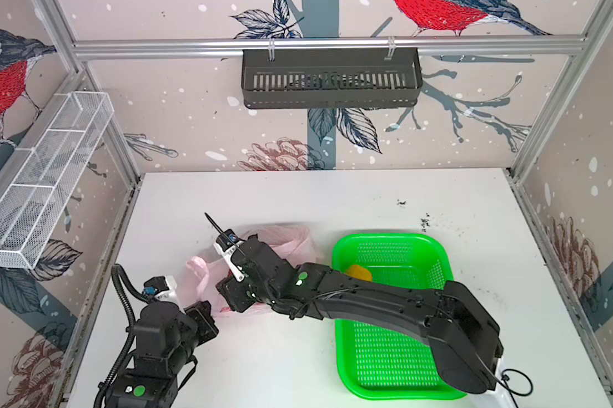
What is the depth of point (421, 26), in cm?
96.6
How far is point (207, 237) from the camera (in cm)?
110.5
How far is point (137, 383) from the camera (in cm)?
56.9
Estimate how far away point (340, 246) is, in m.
0.963
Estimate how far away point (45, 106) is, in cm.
88.8
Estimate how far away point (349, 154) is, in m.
1.252
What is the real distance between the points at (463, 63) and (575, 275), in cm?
61.0
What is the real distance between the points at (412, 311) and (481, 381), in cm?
11.8
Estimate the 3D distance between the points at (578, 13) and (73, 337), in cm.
140.1
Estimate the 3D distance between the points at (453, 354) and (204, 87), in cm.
90.0
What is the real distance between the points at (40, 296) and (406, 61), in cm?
97.9
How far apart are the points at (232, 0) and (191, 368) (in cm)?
77.7
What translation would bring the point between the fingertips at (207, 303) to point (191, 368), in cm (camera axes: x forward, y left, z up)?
-14.5, -0.7, -7.4
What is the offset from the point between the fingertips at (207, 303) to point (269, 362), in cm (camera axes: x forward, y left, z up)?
8.7, -11.6, -15.3
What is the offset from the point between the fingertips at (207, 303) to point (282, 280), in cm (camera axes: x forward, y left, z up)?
-15.1, -15.9, 7.4
